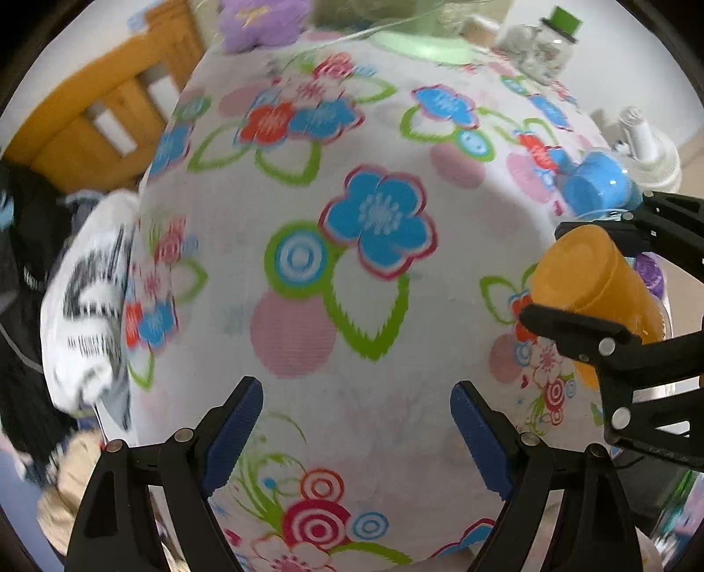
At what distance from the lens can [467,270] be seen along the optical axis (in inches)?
7.45

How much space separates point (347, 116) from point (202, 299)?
0.687 feet

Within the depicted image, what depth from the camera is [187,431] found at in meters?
0.070

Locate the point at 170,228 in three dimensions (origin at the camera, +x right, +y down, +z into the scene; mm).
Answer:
(-155, -66, 183)

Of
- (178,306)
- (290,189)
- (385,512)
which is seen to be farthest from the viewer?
(290,189)

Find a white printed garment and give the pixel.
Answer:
(90, 308)

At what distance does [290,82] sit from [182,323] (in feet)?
0.917

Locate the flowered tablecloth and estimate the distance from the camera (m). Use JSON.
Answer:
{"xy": [308, 273], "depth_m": 0.182}

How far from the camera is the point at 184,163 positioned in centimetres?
19.7

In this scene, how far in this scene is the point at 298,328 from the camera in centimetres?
17.5

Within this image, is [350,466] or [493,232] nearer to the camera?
[350,466]

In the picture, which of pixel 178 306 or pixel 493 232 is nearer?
pixel 178 306

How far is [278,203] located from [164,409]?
0.182 metres

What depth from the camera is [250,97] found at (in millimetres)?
218

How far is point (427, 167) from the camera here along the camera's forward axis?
20.6 centimetres

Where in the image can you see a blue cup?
(596, 185)

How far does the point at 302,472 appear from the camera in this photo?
0.156m

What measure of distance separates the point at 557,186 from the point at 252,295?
1.064ft

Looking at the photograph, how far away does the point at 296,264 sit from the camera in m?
0.183

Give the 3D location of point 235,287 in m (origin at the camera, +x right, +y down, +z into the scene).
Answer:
(-0.084, -0.013, 0.177)
